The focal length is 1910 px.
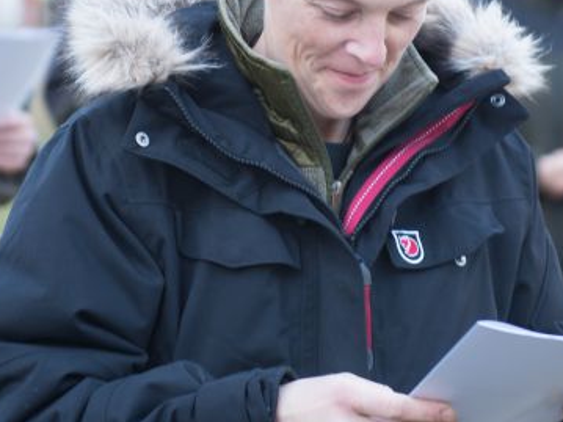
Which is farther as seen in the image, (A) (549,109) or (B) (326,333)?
(A) (549,109)

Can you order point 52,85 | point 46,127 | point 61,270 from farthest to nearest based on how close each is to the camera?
1. point 46,127
2. point 52,85
3. point 61,270

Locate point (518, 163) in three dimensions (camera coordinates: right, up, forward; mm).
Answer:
(364, 72, 2927)

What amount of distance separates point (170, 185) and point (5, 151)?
7.81 ft

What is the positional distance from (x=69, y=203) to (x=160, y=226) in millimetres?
127

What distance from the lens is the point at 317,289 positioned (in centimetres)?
265

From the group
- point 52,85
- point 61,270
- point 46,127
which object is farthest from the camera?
point 46,127

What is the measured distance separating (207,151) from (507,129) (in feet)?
1.64

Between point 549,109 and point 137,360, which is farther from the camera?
point 549,109

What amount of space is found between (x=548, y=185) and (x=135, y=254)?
3.28 m

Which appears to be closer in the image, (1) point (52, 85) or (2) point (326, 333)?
(2) point (326, 333)

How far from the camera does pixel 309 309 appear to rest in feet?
8.70

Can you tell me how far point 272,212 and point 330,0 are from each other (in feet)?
0.99

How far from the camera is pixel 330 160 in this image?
277 cm

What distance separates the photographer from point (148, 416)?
2.50 m

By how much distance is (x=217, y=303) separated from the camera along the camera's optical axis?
2629 mm

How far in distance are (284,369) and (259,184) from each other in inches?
10.9

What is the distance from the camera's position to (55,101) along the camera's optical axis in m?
5.77

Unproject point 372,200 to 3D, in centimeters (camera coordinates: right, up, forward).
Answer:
(13, 2, 271)

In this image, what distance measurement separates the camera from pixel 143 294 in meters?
2.60

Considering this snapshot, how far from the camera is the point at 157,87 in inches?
104

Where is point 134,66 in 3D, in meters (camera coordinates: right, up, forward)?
(-0.20, 0.20, 2.66)

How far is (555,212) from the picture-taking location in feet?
19.3
